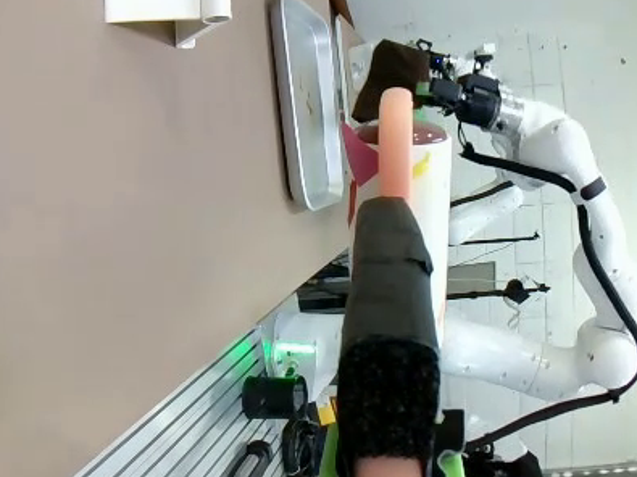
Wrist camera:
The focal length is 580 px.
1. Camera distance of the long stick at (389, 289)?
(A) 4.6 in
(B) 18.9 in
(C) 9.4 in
(A)
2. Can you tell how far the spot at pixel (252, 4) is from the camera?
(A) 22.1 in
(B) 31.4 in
(B)
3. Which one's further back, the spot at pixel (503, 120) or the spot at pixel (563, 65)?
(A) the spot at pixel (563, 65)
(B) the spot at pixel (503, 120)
(A)
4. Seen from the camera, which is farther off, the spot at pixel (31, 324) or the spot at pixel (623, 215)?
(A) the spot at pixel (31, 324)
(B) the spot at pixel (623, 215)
(B)
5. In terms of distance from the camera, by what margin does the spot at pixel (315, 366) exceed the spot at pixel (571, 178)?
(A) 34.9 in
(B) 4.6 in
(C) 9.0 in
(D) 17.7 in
(C)
